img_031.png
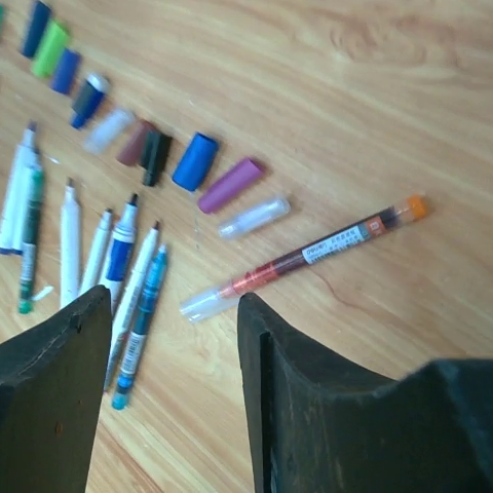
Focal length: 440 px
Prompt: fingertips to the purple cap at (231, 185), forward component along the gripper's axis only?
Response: 97 mm along the approach axis.

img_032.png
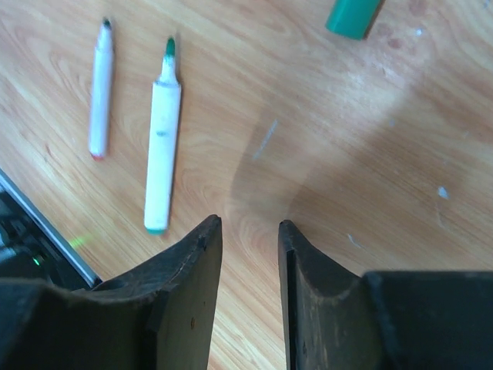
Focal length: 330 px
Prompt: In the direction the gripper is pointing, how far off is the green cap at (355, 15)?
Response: About 21 mm.

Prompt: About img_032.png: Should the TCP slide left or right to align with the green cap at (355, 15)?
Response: For the green cap at (355, 15), it's right.

